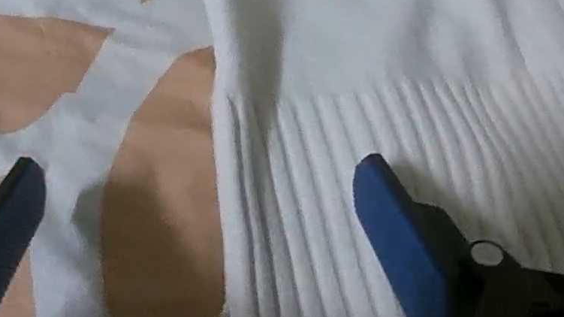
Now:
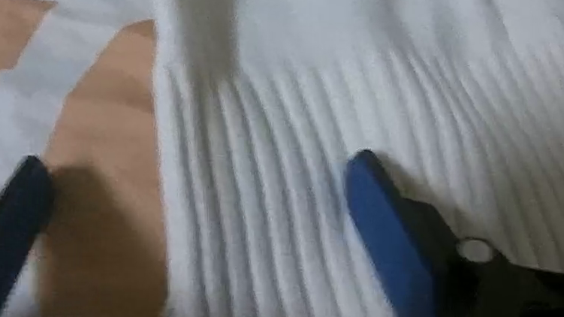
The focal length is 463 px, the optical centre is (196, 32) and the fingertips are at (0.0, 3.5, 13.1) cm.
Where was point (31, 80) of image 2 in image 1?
[94, 104]
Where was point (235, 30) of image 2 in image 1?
[282, 60]
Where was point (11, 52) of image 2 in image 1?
[73, 77]
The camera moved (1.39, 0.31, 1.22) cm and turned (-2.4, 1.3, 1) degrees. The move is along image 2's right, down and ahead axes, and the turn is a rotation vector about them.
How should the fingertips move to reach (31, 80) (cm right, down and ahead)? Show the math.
In image 1: (94, 104)
Lens distortion: too large to triangulate
Estimated depth ≈ 13.7 cm
Right of the camera ≈ -5.1 cm
Down from the camera ≈ 1.5 cm
From the fingertips = (right, down, depth) − fingertips = (-5.1, 1.5, 13.7) − (0.0, 3.5, 13.1) = (-5.1, -2.0, 0.6) cm
Between the fingers? no
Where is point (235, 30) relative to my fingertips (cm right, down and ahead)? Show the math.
In image 1: (282, 60)
Lens distortion: small
Without the rotation = (282, 60) rotated by (2.4, -1.3, -1) degrees = (271, 39)
Shift in x = 271 − 235 = 36 px
Pixels from centre = 271 − 196 = 75 px
Depth = (focal length × move right − pixels from centre × move ahead) / shift = (463 × 1.39 − 75 × 1.22) / 36 = (643.57 − 91.5) / 36 = 552.07 / 36 = 15.3 cm
Right of the camera = (x − centre x) × depth / focal length = (235 − 196) × 15.3 / 463 = 1.3 cm
Down from the camera = (y − centre y) × depth / focal length = (30 − 32) × 15.3 / 463 = -0.1 cm
From the fingertips = (right, down, depth) − fingertips = (1.3, -0.1, 15.3) − (0.0, 3.5, 13.1) = (1.3, -3.6, 2.2) cm
Between the fingers? no
